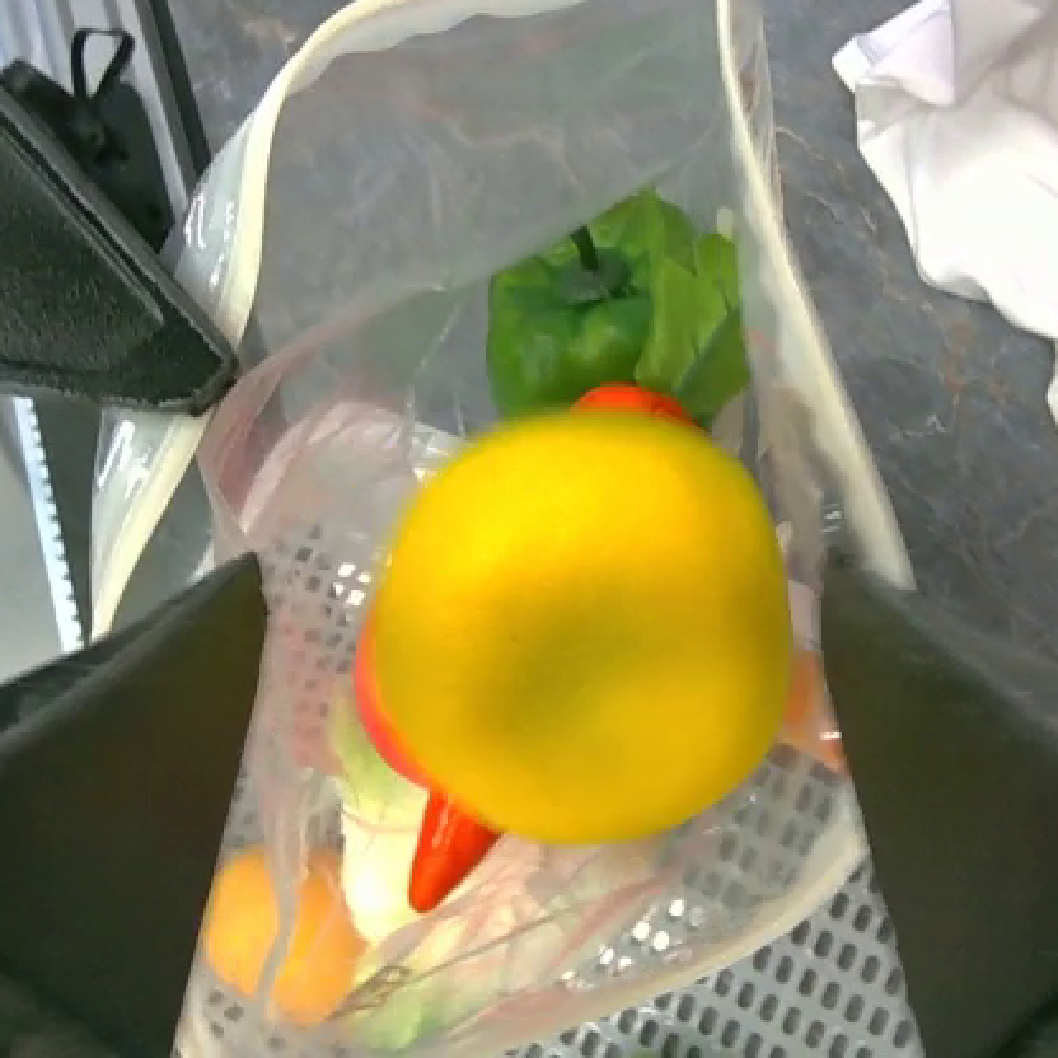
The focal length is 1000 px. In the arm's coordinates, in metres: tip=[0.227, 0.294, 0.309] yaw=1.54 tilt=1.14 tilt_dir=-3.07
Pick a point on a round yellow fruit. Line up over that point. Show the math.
Round yellow fruit: at (586, 619)
Going straight down, the gripper lands at: (542, 588)
Error right in the picture ≈ 0.006 m
Error up in the picture ≈ -0.005 m
Picture right, in the arm's axes = (cos(yaw), sin(yaw)) = (cos(1.54), sin(1.54)) = (0.031, 1.000)
Picture up, in the arm's axes = (-sin(yaw), cos(yaw)) = (-1.000, 0.031)
Move = error right · picture right + error up · picture up = 0.006 · (0.031, 1.000) + (-0.005) · (-1.000, 0.031) = (0.005, 0.006) m
New position = tip + move = (0.227, 0.294) + (0.005, 0.006) = (0.232, 0.300) m
Length of the move = √(0.005² + 0.006²) = 0.008 m
Lined up before moving (within 0.02 m)? 0.008 < 0.02, so yes
